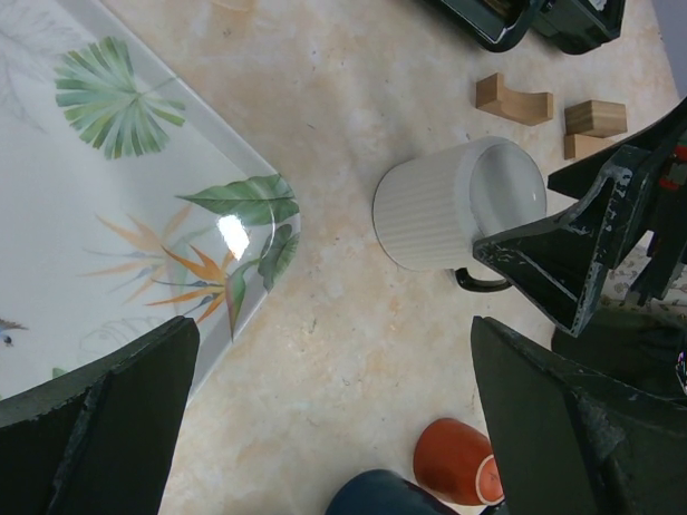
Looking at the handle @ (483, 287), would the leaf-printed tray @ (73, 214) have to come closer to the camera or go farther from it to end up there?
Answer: farther
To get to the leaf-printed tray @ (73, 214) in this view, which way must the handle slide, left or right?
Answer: left
